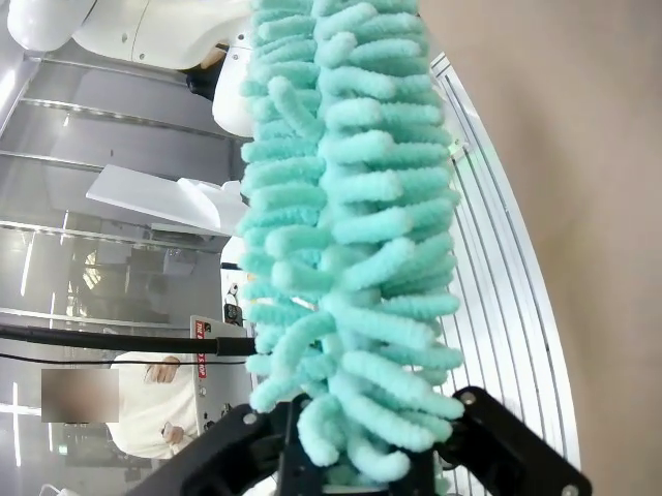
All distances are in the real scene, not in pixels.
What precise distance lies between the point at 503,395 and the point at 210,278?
9.020 ft

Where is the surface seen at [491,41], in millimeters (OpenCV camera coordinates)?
(209, -281, 399)

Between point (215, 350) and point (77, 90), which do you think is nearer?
point (215, 350)

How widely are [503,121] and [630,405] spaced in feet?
1.103

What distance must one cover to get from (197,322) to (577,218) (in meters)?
0.855

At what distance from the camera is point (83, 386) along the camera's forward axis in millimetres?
1110

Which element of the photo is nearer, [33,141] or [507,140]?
[507,140]

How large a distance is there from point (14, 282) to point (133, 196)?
2.341 metres

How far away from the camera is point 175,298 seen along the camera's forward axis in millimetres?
2706

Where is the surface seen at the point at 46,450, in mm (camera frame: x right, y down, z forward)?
(-1821, 1237, 1625)

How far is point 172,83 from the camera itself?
10.554 ft

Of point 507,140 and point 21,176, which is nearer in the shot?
point 507,140

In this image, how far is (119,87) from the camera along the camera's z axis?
284.6 centimetres

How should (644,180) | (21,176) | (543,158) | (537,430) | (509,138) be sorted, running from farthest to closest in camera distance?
1. (21,176)
2. (537,430)
3. (509,138)
4. (543,158)
5. (644,180)

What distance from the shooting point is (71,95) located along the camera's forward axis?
251.9 cm

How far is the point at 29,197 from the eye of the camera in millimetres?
2150

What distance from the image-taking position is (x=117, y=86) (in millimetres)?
2837

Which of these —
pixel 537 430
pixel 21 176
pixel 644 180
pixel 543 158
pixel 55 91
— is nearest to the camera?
pixel 644 180

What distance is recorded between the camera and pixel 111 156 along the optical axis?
8.886ft

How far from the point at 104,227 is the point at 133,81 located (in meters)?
1.541

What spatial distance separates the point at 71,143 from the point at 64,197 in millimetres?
502

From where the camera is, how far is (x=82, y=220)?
7.897 feet

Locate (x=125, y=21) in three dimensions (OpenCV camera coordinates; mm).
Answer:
(-267, -305, 361)
